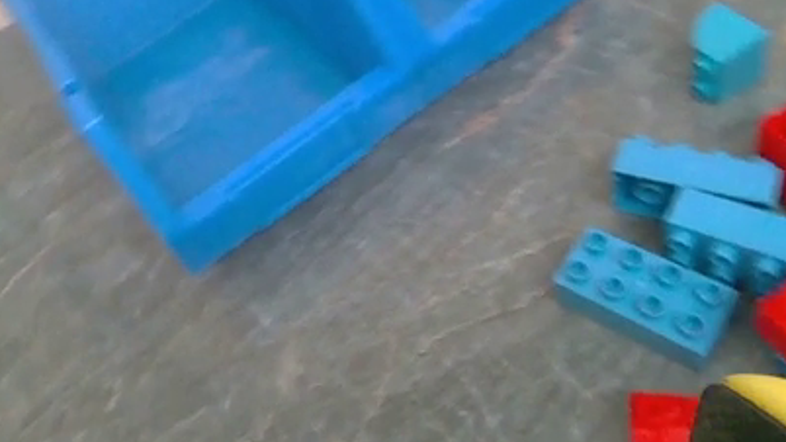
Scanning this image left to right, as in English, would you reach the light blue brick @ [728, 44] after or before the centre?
after
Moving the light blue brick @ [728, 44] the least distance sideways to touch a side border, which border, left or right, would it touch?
right
